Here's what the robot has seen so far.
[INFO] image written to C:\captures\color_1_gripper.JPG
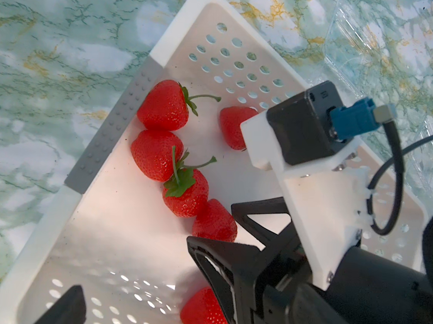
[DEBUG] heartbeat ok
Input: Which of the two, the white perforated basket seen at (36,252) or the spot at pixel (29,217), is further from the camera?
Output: spot at pixel (29,217)
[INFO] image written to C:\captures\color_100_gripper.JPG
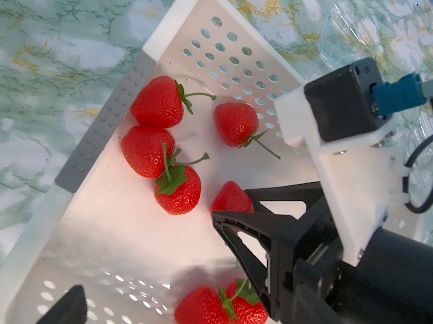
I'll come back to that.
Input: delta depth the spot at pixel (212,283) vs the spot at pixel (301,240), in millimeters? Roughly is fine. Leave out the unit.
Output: 96
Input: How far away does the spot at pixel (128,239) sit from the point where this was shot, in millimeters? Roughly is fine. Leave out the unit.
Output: 212
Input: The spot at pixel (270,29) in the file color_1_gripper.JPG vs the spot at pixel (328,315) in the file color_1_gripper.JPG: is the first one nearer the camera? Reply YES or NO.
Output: NO
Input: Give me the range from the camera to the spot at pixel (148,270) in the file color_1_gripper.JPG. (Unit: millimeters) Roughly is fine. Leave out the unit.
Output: 222
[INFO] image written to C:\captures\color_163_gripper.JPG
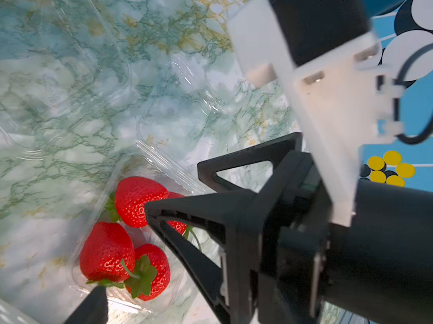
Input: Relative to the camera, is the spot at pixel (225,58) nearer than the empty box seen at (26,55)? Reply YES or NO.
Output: NO
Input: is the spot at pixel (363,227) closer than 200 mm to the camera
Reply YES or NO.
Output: YES
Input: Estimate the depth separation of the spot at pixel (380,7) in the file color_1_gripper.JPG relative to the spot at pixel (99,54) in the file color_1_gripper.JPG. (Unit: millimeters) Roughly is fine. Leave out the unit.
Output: 218
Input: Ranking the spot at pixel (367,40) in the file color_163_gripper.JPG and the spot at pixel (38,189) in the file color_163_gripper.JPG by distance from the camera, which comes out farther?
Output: spot at pixel (38,189) in the file color_163_gripper.JPG
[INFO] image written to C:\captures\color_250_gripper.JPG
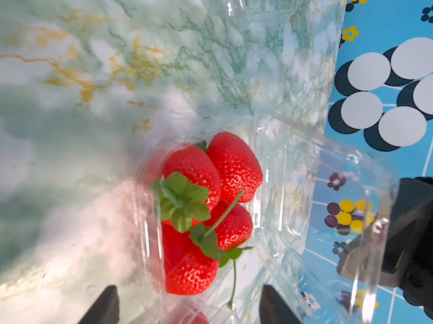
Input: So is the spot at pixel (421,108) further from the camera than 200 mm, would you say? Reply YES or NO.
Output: YES
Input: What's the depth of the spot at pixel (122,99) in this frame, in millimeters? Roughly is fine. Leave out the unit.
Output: 118
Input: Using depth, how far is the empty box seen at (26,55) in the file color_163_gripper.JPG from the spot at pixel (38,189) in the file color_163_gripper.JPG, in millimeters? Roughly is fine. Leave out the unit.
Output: 90
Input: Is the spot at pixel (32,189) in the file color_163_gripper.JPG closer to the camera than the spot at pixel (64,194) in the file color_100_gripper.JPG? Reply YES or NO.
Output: NO
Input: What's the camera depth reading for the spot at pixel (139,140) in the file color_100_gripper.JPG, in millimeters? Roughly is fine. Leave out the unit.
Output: 202
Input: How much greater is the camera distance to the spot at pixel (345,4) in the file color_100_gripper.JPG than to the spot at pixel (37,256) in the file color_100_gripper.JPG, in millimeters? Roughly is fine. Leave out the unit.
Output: 276
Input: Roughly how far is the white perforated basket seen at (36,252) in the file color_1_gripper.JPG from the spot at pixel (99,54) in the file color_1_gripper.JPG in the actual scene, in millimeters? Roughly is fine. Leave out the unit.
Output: 158
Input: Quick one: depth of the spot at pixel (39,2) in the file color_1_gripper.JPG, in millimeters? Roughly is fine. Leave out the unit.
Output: 184
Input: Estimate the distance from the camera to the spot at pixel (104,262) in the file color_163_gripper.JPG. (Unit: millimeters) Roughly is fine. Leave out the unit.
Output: 182
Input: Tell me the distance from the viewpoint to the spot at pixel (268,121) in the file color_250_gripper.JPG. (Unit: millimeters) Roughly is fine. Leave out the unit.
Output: 289
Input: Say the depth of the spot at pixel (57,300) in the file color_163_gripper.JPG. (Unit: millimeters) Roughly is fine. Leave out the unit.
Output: 182
